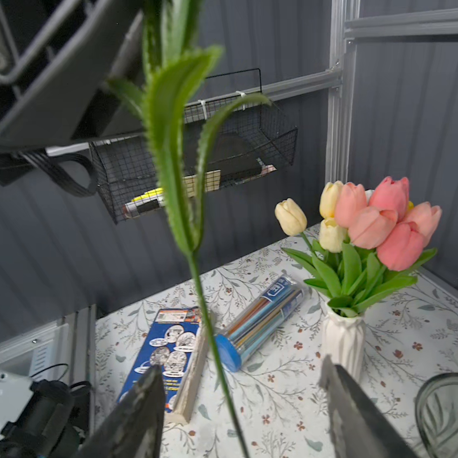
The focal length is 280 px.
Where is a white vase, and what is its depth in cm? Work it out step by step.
Pixel: (341, 331)
Opposite edges: (322, 341), (364, 342)
Size in the image = sqrt((364 - 322)**2 + (342 - 341)**2) = 42 px
Real size ~ 5.6 cm
Distance = focal length * real size / size in the image = 280 * 5.6 / 42 = 37.3 cm
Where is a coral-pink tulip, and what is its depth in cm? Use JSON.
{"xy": [372, 226], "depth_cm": 24.7}
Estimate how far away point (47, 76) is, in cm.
6.5
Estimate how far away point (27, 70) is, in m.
0.065
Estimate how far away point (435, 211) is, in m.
0.274
